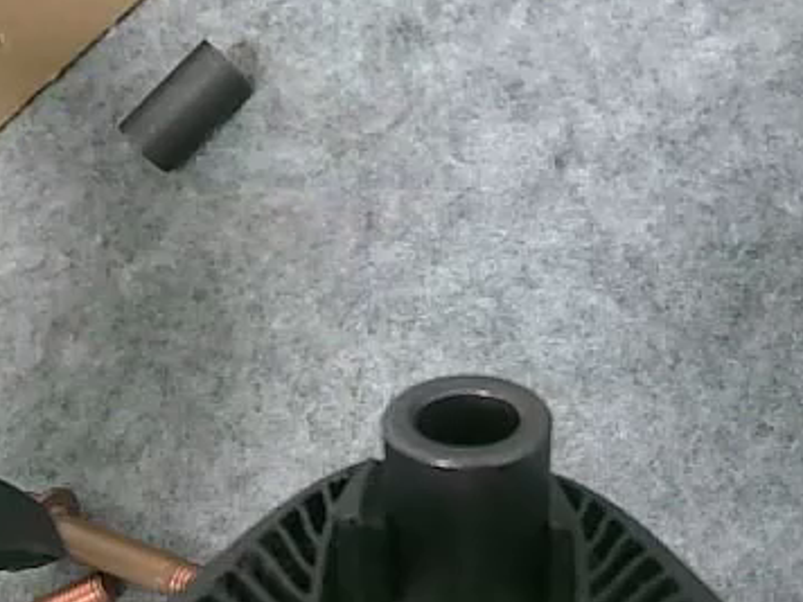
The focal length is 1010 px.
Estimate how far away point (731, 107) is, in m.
0.249
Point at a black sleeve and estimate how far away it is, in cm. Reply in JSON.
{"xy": [463, 560], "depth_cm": 11.4}
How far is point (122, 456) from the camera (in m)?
0.267
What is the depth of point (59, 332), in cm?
28.3
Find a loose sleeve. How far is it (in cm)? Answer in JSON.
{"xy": [183, 102], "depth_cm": 27.5}
